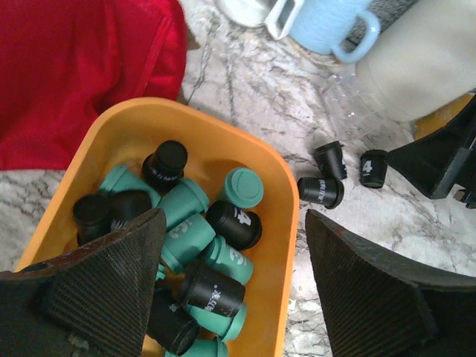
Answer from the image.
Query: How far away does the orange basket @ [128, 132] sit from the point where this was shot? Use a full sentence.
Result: Along the camera's viewing axis, the orange basket is 230 mm out.
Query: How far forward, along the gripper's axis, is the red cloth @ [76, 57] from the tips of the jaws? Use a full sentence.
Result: The approach-axis offset between the TCP and the red cloth is 145 mm.
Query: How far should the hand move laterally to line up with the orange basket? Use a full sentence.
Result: The left/right displacement of the orange basket relative to the tool tip is 81 mm left.
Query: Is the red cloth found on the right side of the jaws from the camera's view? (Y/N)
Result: N
